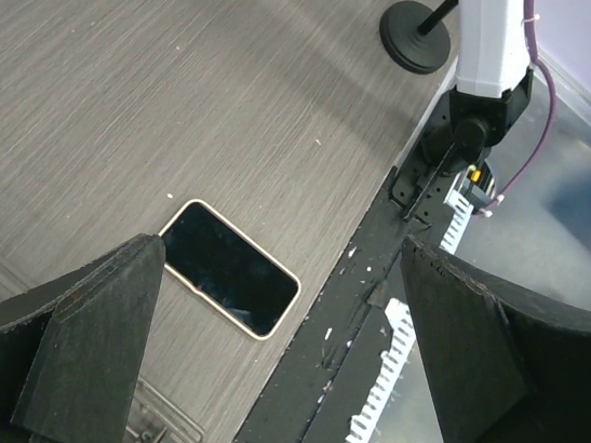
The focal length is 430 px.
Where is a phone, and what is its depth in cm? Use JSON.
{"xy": [211, 256], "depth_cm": 42.3}
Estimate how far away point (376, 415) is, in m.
0.448
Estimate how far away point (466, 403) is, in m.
0.097
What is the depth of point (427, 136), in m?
0.544
